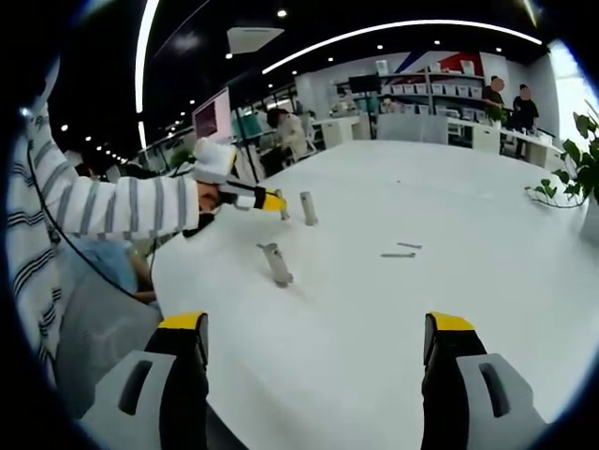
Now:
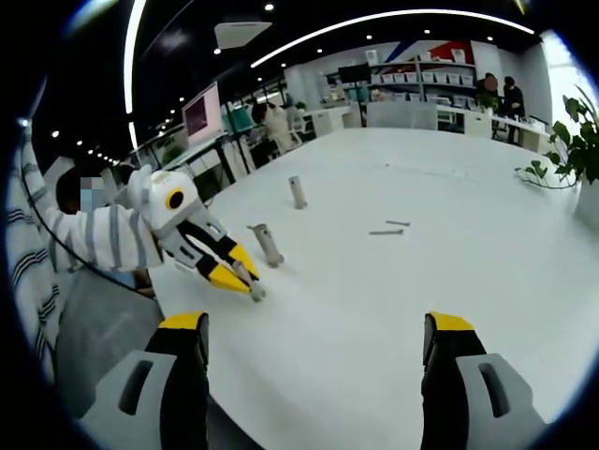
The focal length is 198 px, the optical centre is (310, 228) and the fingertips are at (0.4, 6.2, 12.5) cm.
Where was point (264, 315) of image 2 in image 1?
[270, 333]
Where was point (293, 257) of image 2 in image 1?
[301, 276]
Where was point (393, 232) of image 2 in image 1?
[404, 255]
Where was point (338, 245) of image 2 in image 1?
[349, 266]
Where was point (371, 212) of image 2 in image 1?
[381, 231]
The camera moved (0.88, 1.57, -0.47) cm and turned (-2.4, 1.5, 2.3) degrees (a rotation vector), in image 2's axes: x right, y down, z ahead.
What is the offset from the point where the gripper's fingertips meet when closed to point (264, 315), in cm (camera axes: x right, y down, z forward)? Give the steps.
In image 1: (270, 333)
Lens distortion: too large to triangulate
Depth ≈ 21.5 cm
Right of the camera ≈ -5.5 cm
Down from the camera ≈ 10.4 cm
From the fingertips = (right, down, depth) − fingertips = (-5.5, 10.4, 21.5) − (0.4, 6.2, 12.5) = (-5.9, 4.2, 9.0) cm
Between the fingers? no
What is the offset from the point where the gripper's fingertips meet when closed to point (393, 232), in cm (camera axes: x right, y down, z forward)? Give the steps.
In image 1: (404, 255)
Lens distortion: too large to triangulate
Depth ≈ 27.8 cm
Right of the camera ≈ 12.4 cm
Down from the camera ≈ 0.7 cm
From the fingertips = (right, down, depth) − fingertips = (12.4, 0.7, 27.8) − (0.4, 6.2, 12.5) = (12.0, -5.5, 15.3) cm
Between the fingers? no
